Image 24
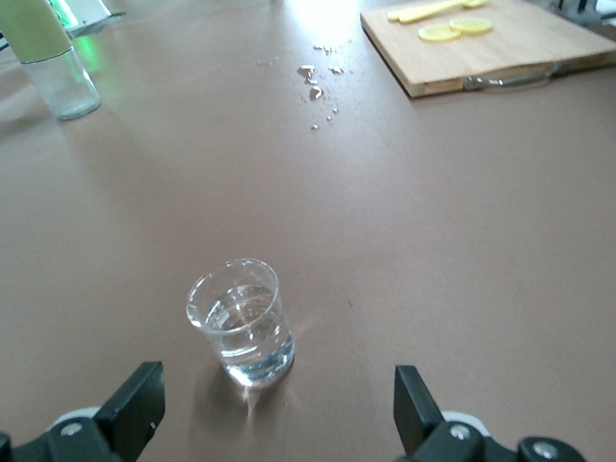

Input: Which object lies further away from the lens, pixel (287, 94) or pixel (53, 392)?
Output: pixel (287, 94)
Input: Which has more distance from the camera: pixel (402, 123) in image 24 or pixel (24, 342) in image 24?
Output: pixel (402, 123) in image 24
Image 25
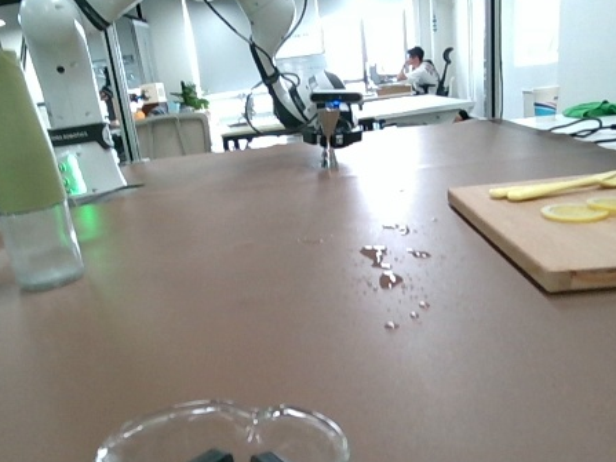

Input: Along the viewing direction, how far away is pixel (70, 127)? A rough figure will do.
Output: about 106cm
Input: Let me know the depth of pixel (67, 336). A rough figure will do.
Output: about 41cm
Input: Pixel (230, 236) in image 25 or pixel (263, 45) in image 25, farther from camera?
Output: pixel (263, 45) in image 25
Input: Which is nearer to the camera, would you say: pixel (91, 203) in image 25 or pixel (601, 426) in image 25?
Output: pixel (601, 426) in image 25
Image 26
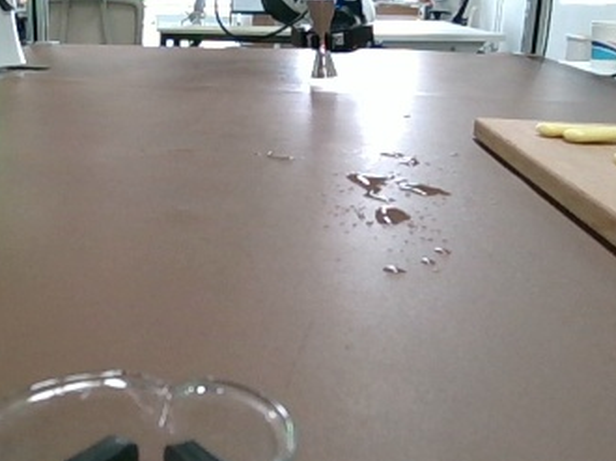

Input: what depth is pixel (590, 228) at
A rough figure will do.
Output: about 43cm
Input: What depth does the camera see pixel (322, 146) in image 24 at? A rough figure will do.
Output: about 41cm
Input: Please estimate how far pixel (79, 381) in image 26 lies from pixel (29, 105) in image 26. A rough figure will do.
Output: about 67cm
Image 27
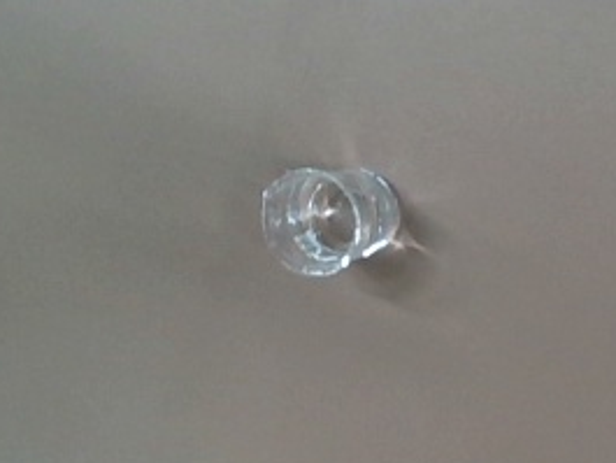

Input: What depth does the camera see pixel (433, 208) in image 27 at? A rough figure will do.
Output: about 44cm
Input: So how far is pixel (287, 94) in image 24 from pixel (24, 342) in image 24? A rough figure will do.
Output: about 39cm
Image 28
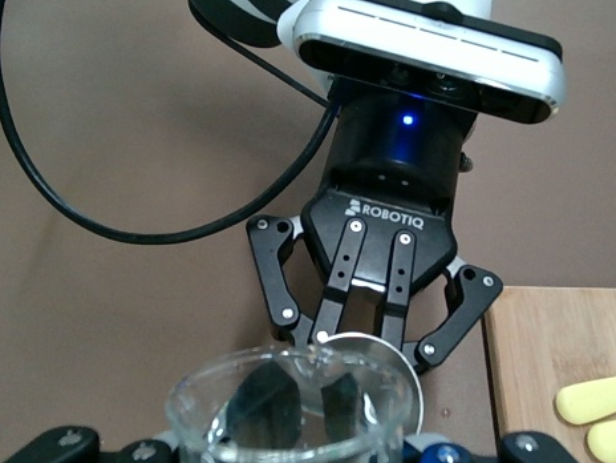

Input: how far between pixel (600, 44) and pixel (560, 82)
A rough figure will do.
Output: about 40cm
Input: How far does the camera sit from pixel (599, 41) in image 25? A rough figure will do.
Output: about 297cm
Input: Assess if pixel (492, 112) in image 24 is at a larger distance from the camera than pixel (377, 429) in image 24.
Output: yep
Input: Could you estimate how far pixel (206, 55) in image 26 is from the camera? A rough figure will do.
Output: about 144cm
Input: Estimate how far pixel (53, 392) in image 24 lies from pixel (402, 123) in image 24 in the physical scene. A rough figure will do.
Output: about 38cm
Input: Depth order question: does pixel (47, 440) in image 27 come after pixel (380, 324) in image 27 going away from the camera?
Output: yep
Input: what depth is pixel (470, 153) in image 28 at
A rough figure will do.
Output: about 43cm
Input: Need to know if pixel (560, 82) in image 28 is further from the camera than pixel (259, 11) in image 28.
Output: nope
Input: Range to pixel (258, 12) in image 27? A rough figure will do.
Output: about 48cm
